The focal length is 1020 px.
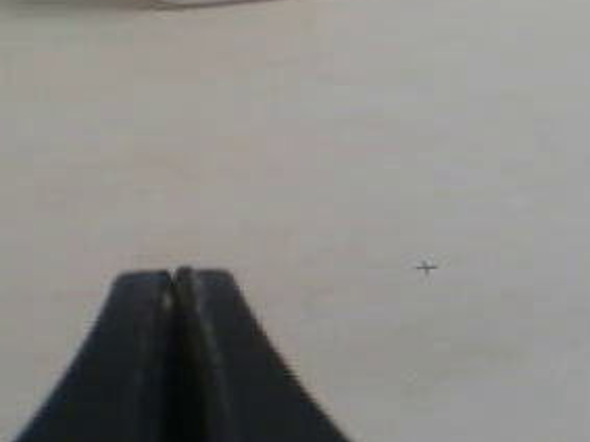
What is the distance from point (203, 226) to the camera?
0.457 metres

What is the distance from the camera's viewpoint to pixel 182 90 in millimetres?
548

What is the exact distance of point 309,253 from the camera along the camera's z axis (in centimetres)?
45.5

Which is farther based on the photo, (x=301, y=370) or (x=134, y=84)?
(x=134, y=84)

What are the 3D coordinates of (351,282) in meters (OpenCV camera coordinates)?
(0.023, 0.025, 0.445)

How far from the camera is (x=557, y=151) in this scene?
1.823ft

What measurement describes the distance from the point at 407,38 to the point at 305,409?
56.8 cm

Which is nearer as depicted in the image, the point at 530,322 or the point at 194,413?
the point at 194,413

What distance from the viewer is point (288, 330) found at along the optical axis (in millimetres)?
416

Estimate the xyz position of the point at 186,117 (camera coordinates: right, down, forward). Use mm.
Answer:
(-55, -52, 526)

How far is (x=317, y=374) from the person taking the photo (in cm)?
39.9

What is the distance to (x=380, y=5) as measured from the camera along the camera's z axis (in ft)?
2.207

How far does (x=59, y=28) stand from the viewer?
582 mm

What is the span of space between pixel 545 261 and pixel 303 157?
120 mm

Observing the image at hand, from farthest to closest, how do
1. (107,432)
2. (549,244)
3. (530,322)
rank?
1. (549,244)
2. (530,322)
3. (107,432)

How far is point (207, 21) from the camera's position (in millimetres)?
617

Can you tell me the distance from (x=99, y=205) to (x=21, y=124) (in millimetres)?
76

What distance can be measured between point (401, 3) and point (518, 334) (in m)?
0.307

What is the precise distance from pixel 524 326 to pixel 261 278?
10.6cm

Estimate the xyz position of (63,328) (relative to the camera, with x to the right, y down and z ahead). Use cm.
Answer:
(-8.8, 4.1, 39.4)

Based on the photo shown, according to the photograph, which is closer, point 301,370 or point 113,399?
point 113,399

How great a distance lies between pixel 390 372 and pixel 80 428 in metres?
0.330

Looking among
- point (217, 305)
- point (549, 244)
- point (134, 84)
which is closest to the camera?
point (217, 305)
